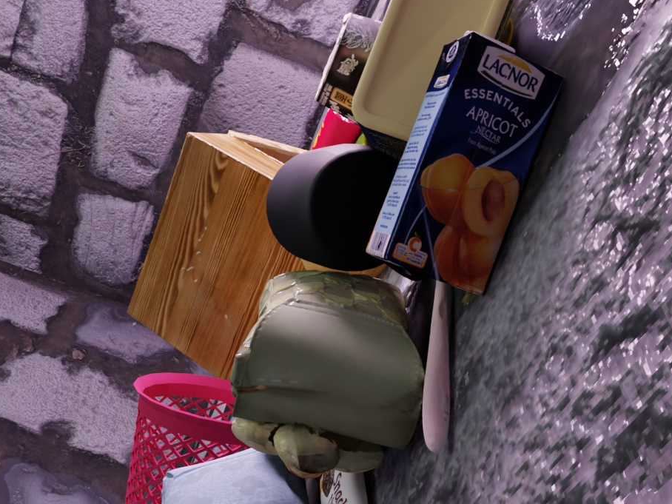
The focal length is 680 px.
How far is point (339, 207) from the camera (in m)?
0.429
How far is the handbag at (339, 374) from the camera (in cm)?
44.5
